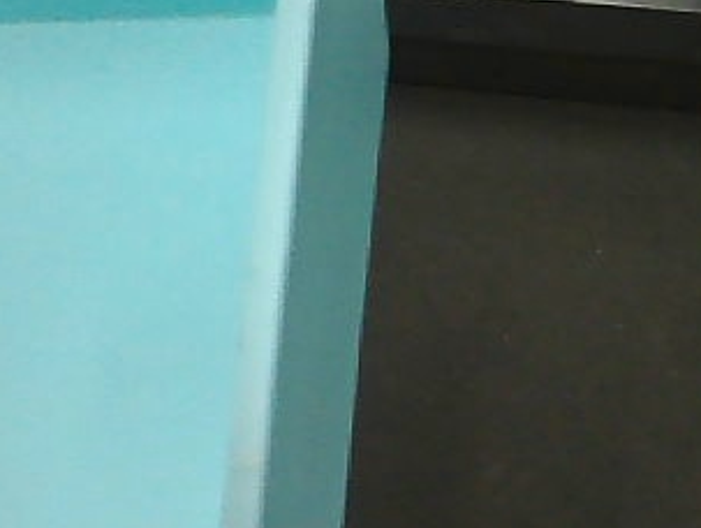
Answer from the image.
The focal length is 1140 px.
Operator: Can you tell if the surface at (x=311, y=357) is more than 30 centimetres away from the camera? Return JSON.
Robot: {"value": false}
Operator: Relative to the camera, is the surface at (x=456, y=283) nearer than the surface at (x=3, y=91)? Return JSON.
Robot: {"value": false}
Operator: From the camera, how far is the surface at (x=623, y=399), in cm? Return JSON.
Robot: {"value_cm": 68.3}
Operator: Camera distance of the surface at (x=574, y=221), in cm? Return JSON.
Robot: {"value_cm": 81.3}
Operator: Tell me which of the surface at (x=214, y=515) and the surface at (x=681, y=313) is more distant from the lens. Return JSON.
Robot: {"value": "surface at (x=681, y=313)"}
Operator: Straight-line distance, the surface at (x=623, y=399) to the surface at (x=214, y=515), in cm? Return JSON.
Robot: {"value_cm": 49.8}
